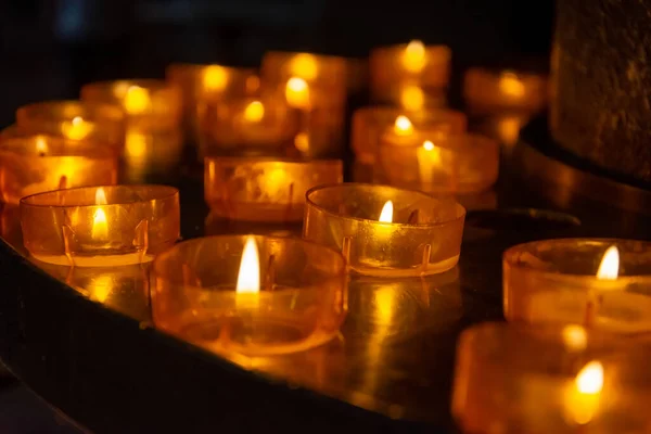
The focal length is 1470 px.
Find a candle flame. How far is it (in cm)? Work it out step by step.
Pixel: (249, 269)
Edges: (247, 292), (251, 235)
Span in the image = sqrt((251 - 247)^2 + (292 - 235)^2) = 57 px
Actual span: about 1.2 cm
Depth = focal length * actual span / span in the image = 1470 * 1.2 / 57 = 30.9 cm
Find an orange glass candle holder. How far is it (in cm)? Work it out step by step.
Pixel: (250, 294)
Edges: (152, 290), (345, 296)
Span in the image = sqrt((345 - 152)^2 + (296 - 290)^2) = 193 px
Actual span: about 3.9 cm
Depth = focal length * actual span / span in the image = 1470 * 3.9 / 193 = 29.7 cm
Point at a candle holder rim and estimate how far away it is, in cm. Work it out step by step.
Pixel: (240, 238)
Edges: (153, 262), (337, 251)
Span in the image = sqrt((337 - 153)^2 + (262 - 251)^2) = 184 px
Actual span: about 3.8 cm
Depth = focal length * actual span / span in the image = 1470 * 3.8 / 184 = 30.4 cm
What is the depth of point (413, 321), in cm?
31.4
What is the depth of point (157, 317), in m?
0.300
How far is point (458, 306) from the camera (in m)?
0.325
